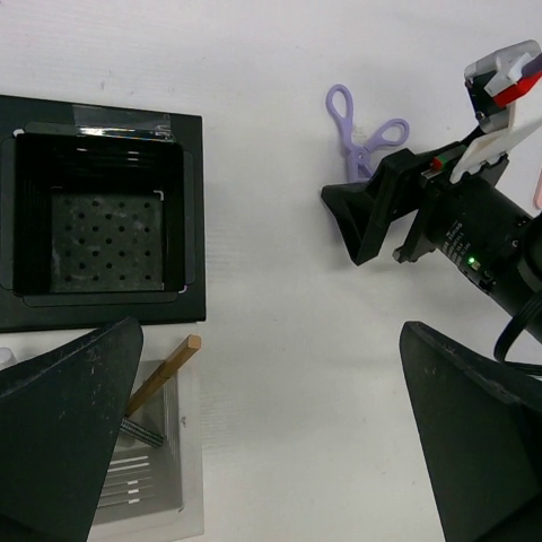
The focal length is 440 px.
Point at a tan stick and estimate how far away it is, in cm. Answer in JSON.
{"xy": [190, 347], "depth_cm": 19.2}
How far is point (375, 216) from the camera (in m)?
0.30
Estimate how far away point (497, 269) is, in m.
0.28
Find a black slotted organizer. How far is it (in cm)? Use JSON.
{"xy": [67, 206], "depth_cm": 29.5}
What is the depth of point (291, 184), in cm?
37.9
